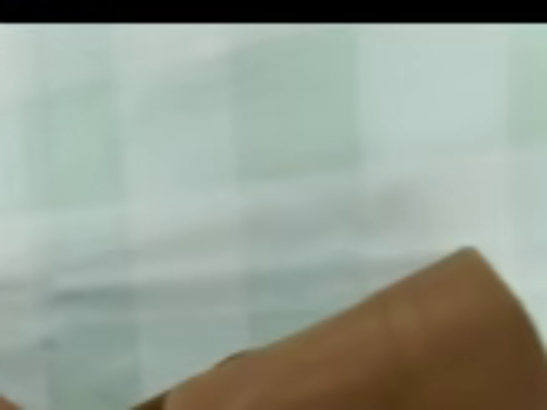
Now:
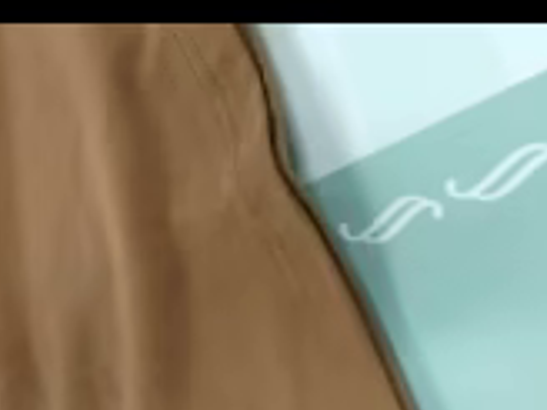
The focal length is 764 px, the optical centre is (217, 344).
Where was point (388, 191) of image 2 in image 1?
out of view
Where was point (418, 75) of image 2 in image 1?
out of view
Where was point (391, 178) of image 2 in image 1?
out of view
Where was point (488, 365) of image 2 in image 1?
out of view
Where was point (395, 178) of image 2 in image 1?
out of view
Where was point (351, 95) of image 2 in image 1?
out of view
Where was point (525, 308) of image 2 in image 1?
out of view
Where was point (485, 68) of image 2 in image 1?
out of view
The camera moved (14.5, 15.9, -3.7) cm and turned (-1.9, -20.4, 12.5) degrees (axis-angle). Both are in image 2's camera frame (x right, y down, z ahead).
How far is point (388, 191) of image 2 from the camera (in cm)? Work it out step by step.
In image 1: out of view, so can't triangulate
Estimated depth ≈ 22.2 cm
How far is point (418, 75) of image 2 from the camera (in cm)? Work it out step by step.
In image 1: out of view, so can't triangulate
Estimated depth ≈ 20.5 cm
